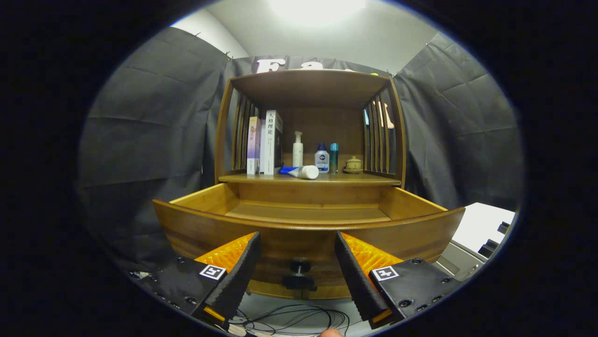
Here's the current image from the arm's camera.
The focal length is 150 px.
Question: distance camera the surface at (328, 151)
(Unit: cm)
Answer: 70.5 centimeters.

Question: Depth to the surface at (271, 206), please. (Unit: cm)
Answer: 49.5 centimeters.

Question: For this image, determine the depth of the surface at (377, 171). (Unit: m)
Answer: 0.552 meters.

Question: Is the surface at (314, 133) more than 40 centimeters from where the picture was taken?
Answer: Yes.

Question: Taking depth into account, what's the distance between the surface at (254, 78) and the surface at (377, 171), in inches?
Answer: 23.5 inches.

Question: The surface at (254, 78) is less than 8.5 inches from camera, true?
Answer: No.

